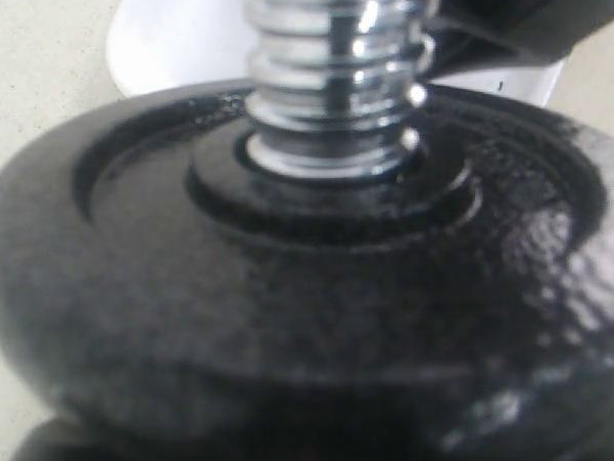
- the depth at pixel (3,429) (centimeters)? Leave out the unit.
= 23.6
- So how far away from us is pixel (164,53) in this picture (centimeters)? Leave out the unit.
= 25.4
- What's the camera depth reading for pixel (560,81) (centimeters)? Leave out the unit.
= 23.9
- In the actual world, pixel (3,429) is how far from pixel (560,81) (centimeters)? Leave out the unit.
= 30.5
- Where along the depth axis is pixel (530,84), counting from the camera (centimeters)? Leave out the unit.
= 24.0
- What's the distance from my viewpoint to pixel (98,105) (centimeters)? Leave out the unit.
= 25.2
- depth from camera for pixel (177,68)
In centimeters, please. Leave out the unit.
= 25.3
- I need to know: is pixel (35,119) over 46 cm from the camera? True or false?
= false
